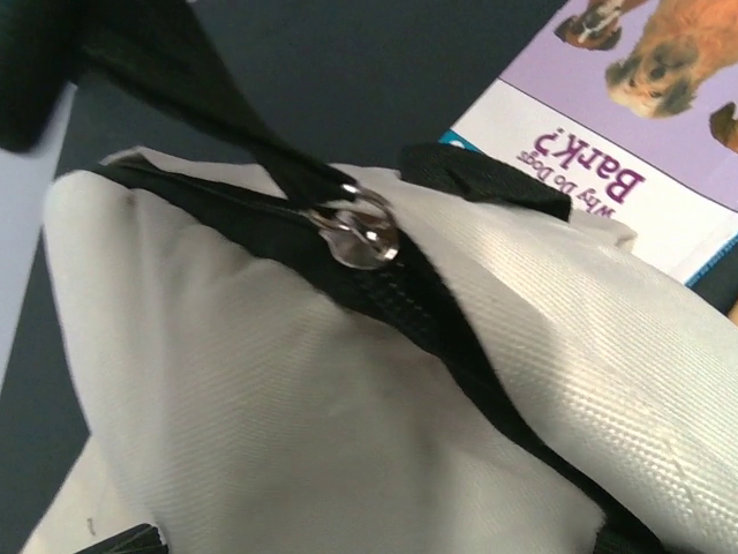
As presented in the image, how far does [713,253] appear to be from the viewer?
20.8cm

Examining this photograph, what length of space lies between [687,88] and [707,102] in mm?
12

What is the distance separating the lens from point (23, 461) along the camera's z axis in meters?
0.406

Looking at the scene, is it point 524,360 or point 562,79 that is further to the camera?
point 562,79

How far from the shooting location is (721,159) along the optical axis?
0.714 ft

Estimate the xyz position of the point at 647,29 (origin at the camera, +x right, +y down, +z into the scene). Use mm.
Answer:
(143, -127, 254)

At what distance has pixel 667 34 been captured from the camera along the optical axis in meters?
0.248

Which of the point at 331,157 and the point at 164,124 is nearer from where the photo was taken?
the point at 331,157

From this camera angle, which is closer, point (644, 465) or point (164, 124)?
point (644, 465)

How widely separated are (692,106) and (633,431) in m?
0.220

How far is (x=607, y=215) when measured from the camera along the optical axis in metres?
0.235

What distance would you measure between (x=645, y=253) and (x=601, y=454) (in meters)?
0.177

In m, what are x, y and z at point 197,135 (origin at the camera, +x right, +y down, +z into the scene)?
(-0.149, -0.123, 0.441)

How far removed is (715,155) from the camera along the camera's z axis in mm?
219

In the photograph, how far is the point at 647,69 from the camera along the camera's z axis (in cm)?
24.7

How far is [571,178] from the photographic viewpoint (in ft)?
0.816

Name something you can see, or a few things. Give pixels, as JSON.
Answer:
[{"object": "taut black pull strap", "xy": [220, 110]}]
